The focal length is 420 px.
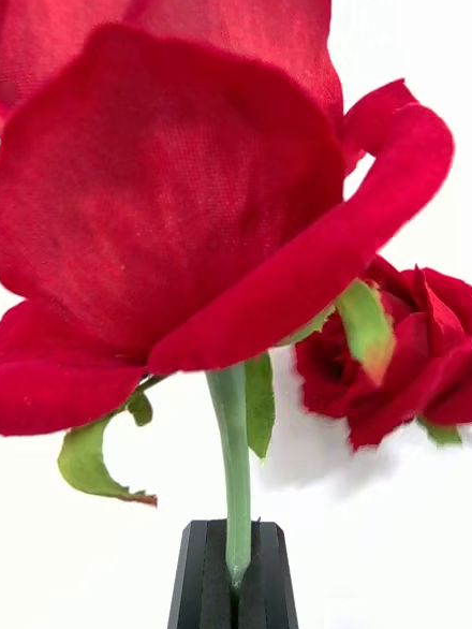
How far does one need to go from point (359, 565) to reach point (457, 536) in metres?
0.050

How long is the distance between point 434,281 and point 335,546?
4.95 inches

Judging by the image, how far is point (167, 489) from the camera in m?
0.186

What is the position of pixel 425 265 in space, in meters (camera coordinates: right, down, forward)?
(0.103, -0.027, 0.229)

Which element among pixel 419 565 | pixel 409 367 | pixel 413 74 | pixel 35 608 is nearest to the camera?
pixel 409 367

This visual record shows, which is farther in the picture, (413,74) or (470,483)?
(413,74)

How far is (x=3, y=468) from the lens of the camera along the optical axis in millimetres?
181

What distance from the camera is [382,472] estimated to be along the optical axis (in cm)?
19.8

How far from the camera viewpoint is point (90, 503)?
0.181 metres

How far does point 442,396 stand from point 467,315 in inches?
1.38

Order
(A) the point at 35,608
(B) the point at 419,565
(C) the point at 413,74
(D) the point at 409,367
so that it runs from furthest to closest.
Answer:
(C) the point at 413,74 > (B) the point at 419,565 > (A) the point at 35,608 > (D) the point at 409,367

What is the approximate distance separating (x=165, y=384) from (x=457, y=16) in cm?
30.4

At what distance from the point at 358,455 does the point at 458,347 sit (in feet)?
0.251

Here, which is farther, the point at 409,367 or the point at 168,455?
the point at 168,455

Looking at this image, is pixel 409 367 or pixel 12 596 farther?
pixel 12 596

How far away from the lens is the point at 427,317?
15.0 centimetres

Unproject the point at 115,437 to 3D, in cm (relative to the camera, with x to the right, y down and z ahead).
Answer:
(-5.5, 5.6, 19.0)

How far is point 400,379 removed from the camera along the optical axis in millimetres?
150

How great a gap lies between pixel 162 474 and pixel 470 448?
151mm

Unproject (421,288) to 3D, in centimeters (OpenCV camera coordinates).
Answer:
(7.0, -1.0, 15.8)

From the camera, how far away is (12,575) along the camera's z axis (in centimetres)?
17.1

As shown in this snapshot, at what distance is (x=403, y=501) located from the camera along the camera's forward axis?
196 millimetres

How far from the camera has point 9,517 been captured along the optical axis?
0.177 metres
